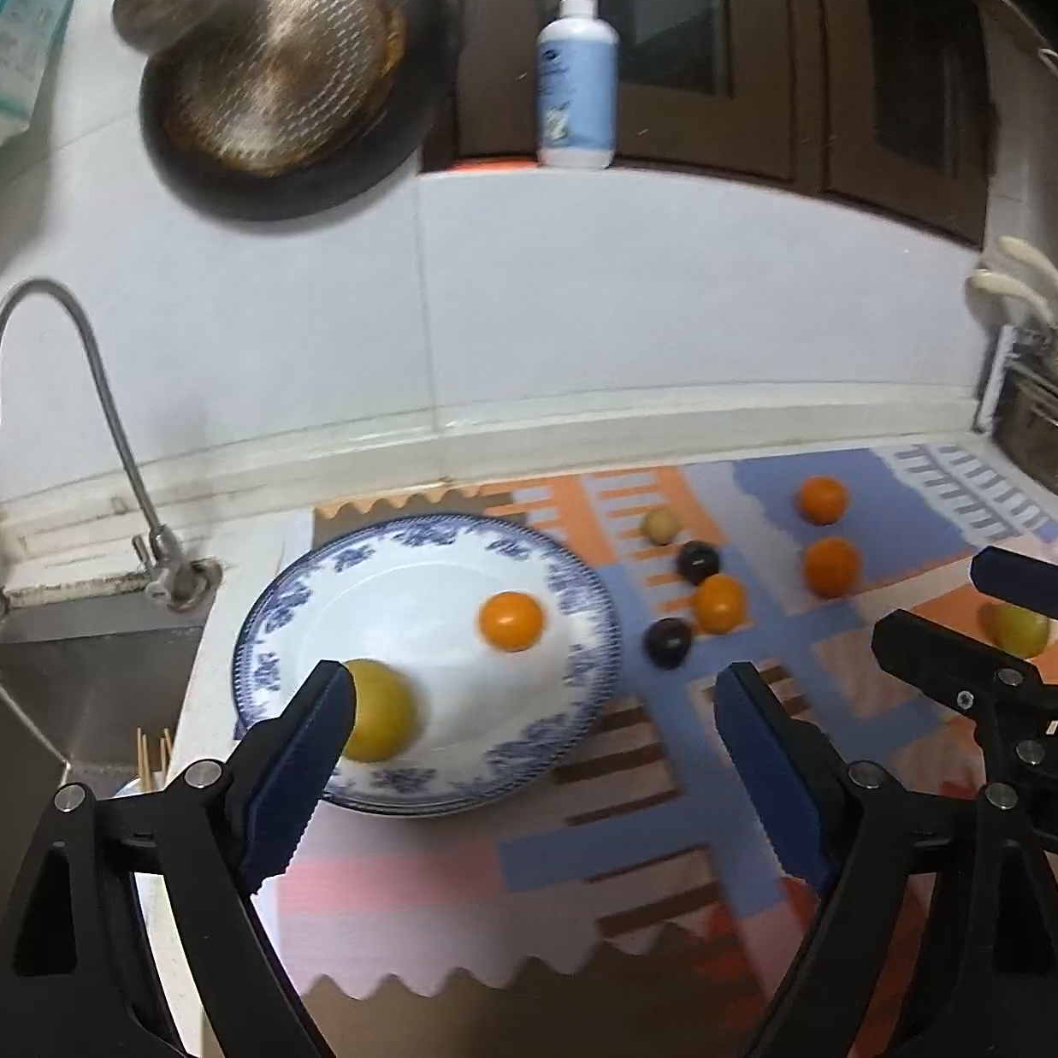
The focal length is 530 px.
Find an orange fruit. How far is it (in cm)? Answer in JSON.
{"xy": [511, 619], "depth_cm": 27.0}
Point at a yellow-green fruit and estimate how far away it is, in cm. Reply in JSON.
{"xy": [381, 712], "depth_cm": 20.9}
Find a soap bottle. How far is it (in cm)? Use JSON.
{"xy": [576, 75], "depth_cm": 27.8}
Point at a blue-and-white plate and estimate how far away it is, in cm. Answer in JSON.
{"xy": [302, 605], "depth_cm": 30.4}
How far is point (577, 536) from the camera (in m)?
0.369
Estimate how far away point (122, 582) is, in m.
0.345
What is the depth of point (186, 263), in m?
0.289
